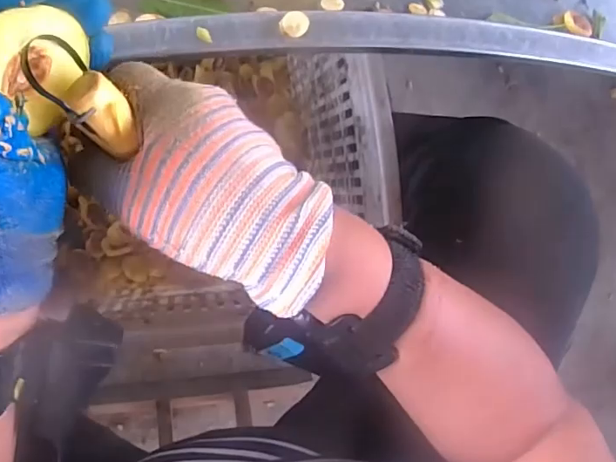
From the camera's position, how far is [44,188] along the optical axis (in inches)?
7.90

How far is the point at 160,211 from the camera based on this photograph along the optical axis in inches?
8.38

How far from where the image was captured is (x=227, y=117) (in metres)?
0.223

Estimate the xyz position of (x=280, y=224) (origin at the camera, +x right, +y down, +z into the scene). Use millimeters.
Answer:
(-11, -3, 216)

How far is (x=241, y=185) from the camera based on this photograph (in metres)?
0.215

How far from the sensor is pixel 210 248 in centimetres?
21.6

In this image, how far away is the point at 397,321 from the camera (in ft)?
0.789

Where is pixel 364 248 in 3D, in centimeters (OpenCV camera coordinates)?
(2.5, 0.7, 23.7)

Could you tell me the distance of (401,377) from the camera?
0.257 metres

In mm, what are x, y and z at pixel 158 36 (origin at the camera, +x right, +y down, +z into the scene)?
(-73, -105, 263)

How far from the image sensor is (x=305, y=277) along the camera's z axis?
219mm

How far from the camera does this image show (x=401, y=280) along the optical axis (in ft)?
0.783
